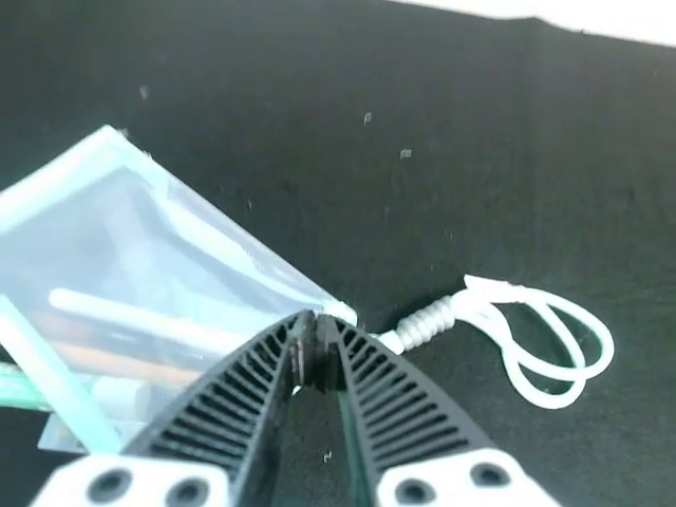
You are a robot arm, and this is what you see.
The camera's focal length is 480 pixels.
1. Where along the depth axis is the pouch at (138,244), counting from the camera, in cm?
30.1 centimetres
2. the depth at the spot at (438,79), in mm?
407 millimetres
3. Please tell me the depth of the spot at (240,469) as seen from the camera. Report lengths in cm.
8.0 centimetres
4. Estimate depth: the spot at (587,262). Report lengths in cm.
31.0 centimetres
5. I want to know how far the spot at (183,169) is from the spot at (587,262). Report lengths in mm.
278 millimetres
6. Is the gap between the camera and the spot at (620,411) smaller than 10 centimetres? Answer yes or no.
no
